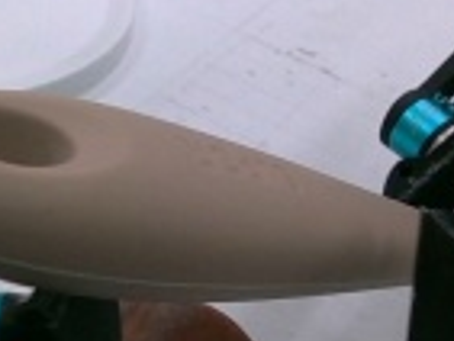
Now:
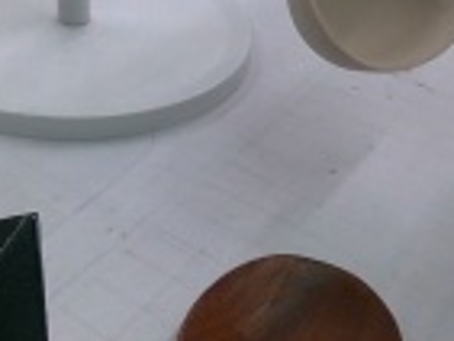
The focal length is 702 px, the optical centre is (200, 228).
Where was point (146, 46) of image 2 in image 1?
[5, 15]
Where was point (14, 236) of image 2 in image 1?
on the gripper
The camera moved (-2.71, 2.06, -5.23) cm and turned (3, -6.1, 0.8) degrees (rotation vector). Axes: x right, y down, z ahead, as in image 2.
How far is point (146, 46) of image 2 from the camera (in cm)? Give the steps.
In image 1: (5, 15)
Lens distortion: small
Corrected for the turn = (5, 15) rotated by (-3, 6.1, -0.8) degrees = (83, 61)
Parallax in x = 83 - 146 = -63 px
Pixels from centre = 83 - 200 = -117 px
Depth = (focal length * move right - pixels from centre * move ahead) / parallax = (702 * (-2.71) - (-117) * (-5.23)) / (-63) = (-1902.42 - 611.91) / (-63) = -2514.33 / (-63) = 39.9 cm
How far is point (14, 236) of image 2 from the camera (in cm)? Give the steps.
In image 1: it moves with the camera, so can't triangulate
Estimated depth ≈ 9.1 cm
